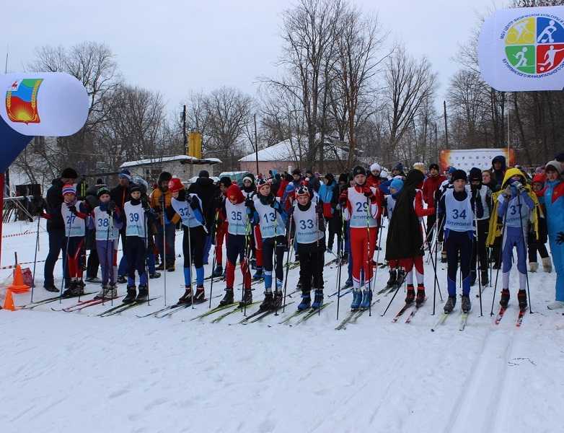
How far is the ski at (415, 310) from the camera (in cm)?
662.7
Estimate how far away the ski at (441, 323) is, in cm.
630.5
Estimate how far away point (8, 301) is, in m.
8.000
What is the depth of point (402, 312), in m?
6.809
